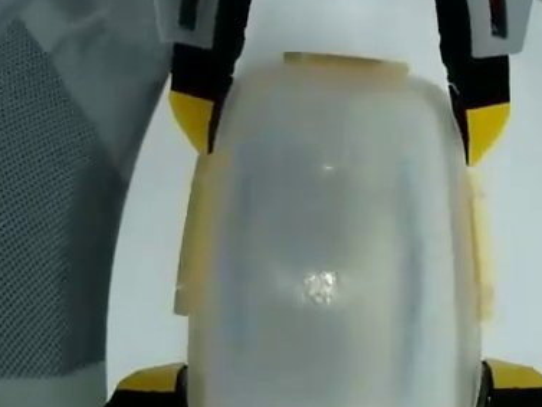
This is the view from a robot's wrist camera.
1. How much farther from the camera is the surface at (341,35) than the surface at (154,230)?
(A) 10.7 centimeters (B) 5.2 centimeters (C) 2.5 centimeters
(B) 5.2 centimeters
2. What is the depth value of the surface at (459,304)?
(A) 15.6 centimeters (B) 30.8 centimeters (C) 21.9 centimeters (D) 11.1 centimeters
(D) 11.1 centimeters
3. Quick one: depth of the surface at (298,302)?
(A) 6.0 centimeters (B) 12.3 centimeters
(B) 12.3 centimeters
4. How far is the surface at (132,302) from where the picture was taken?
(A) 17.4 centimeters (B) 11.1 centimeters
(A) 17.4 centimeters
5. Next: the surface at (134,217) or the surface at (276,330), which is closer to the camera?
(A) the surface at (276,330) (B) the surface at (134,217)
(A) the surface at (276,330)
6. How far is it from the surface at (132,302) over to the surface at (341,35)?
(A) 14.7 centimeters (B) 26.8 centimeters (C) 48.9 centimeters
(B) 26.8 centimeters
